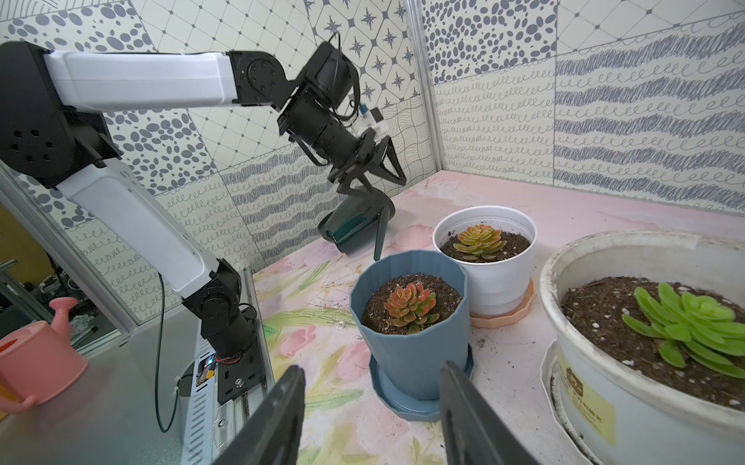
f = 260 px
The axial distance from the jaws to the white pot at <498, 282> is 19.4 cm.
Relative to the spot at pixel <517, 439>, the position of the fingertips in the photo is higher.
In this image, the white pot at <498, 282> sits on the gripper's right.
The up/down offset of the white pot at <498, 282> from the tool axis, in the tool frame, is 10.9 cm down.
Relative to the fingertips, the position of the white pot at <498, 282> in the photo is higher.
